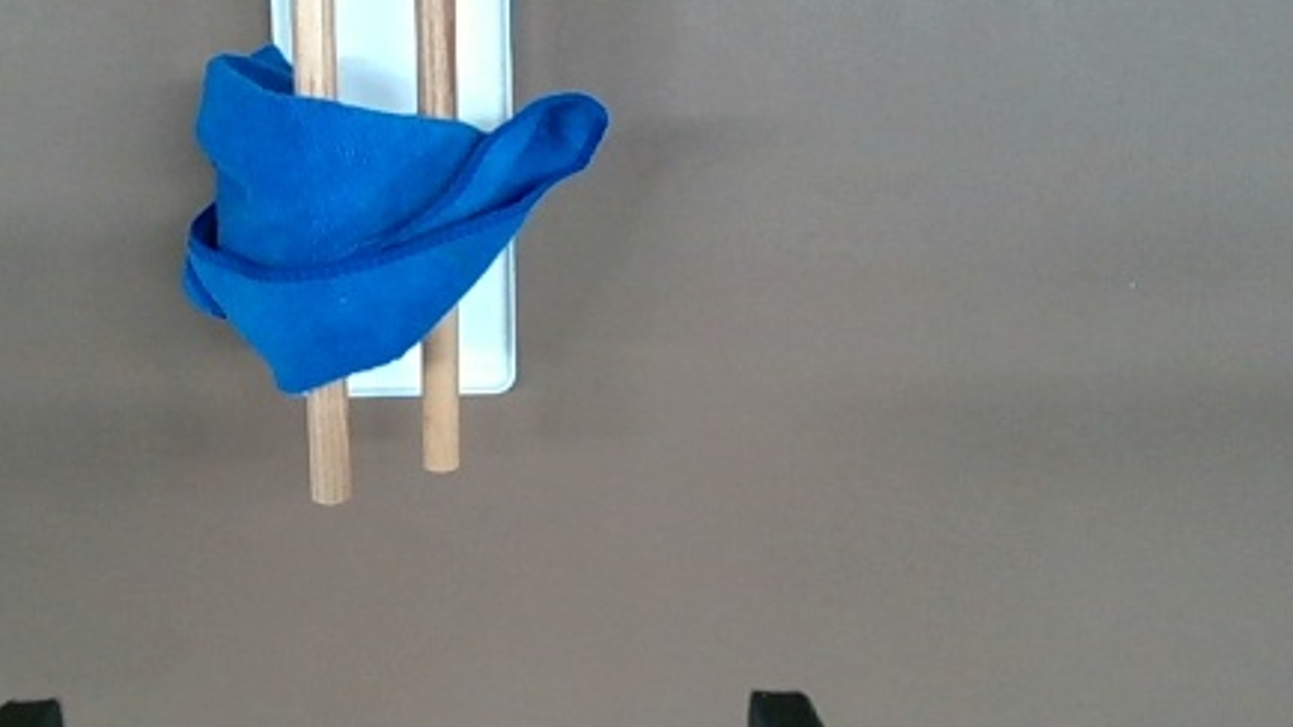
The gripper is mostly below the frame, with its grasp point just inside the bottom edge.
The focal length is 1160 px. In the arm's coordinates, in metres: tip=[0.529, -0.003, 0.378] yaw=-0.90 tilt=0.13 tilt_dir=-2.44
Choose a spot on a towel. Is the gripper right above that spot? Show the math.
Towel: pixel (353, 221)
Spot straight below the gripper: (452, 297)
Gap right in the picture ≈ -0.034 m
Gap up in the picture ≈ 0.030 m
Picture right, in the arm's axes = (cos(yaw), sin(yaw)) = (cos(-0.90), sin(-0.90)) = (0.622, -0.783)
Picture up, in the arm's axes = (-sin(yaw), cos(yaw)) = (0.783, 0.622)
Move = gap right · picture right + gap up · picture up = -0.034 · (0.622, -0.783) + 0.030 · (0.783, 0.622) = (0.002, 0.045) m
Target = tip + move = (0.529, -0.003) + (0.002, 0.045) = (0.531, 0.042) m
Length of the move = √(0.002² + 0.045²) = 0.045 m
Lined up (within 0.02 m)? 0.045 ≥ 0.02, so no
